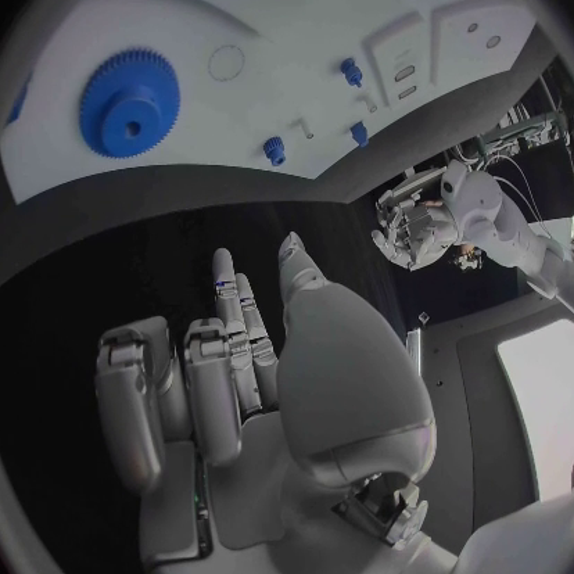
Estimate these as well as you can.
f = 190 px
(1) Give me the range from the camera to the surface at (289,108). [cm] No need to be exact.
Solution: In camera coordinates, the surface at (289,108) has a depth of 15 centimetres.
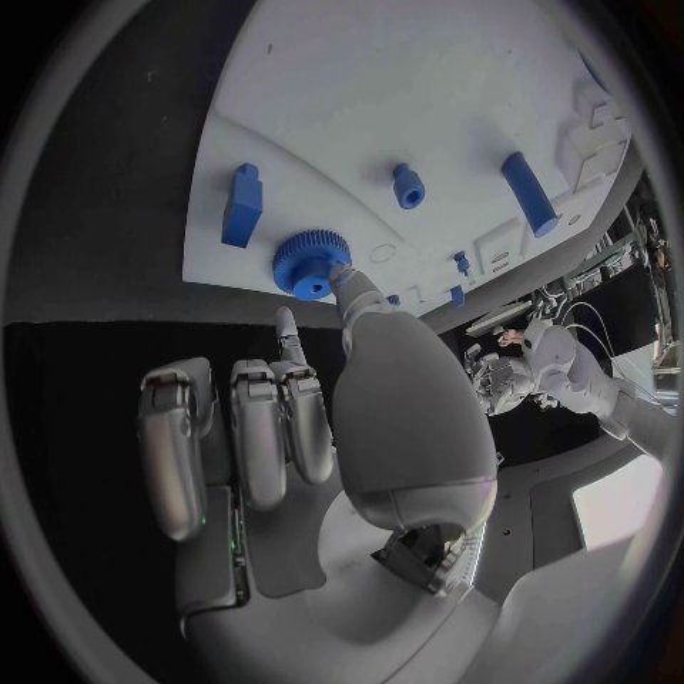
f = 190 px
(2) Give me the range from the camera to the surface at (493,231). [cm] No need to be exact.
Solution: In camera coordinates, the surface at (493,231) has a depth of 14 centimetres.
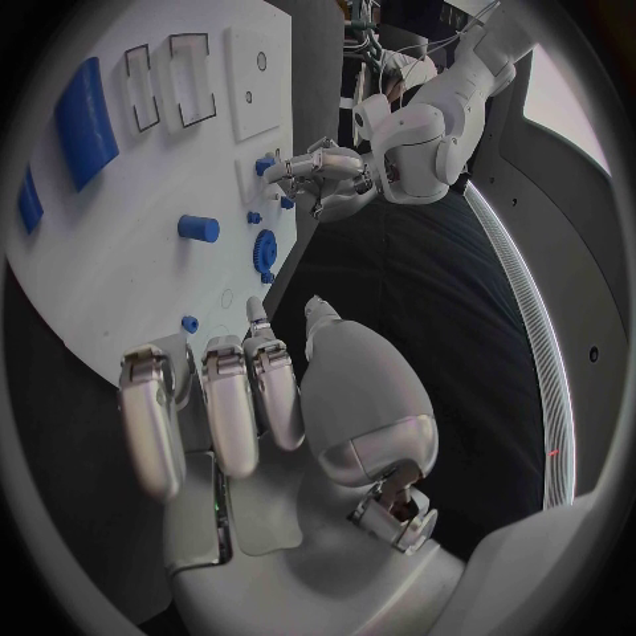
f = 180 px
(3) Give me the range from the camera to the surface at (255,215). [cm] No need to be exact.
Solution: In camera coordinates, the surface at (255,215) has a depth of 23 centimetres.
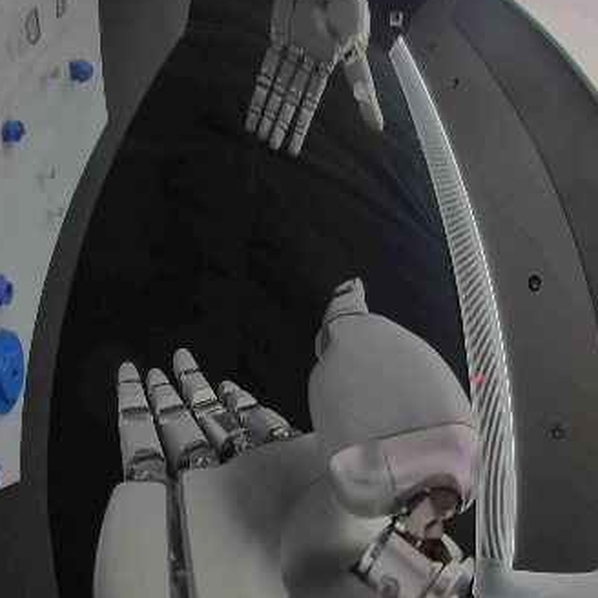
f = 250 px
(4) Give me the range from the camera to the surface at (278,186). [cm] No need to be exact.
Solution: In camera coordinates, the surface at (278,186) has a depth of 87 centimetres.
